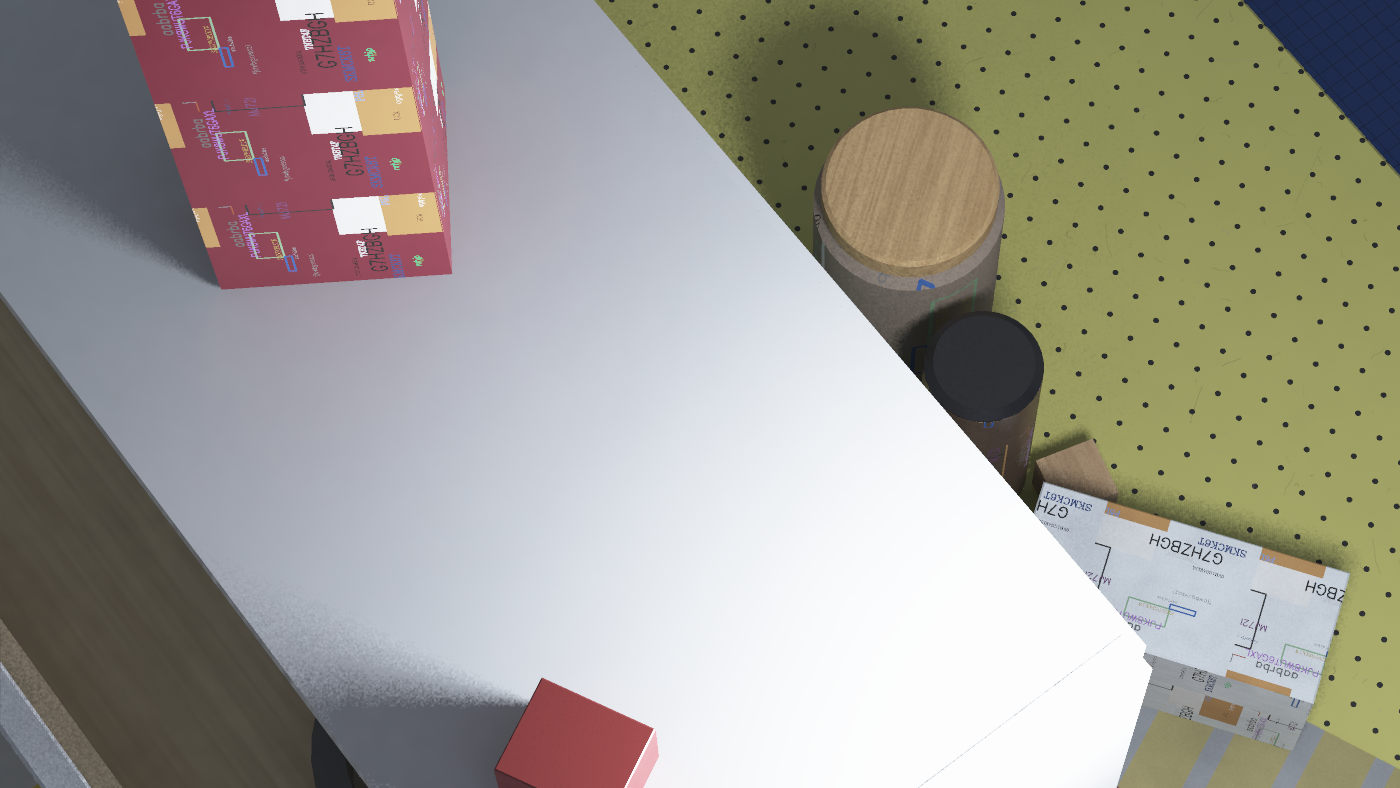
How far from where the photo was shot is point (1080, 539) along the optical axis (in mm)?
1594

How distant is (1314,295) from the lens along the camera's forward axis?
1720mm

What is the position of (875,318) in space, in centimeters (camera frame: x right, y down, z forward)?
(8.0, -3.4, 161.6)

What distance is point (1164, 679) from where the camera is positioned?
1598 millimetres

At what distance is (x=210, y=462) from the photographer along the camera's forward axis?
111.0 cm

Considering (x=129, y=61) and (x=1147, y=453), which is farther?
(x=1147, y=453)

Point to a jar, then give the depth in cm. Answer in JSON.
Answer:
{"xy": [910, 223], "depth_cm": 157.1}

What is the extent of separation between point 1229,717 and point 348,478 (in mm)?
629

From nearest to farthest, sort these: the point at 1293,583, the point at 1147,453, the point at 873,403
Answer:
the point at 873,403
the point at 1293,583
the point at 1147,453

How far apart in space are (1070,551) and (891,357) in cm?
49.3

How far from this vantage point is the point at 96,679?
119.2 cm

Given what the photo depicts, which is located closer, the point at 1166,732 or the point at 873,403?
the point at 873,403

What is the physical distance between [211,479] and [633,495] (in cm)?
13.2

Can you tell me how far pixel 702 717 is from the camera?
107.4cm

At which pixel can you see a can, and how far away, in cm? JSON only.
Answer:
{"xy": [989, 386], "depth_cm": 156.1}

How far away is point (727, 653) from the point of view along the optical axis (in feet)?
3.550

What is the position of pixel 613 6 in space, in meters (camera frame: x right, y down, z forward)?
(-0.043, -0.195, 1.789)

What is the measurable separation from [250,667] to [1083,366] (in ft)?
2.047

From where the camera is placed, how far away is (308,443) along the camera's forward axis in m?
1.111
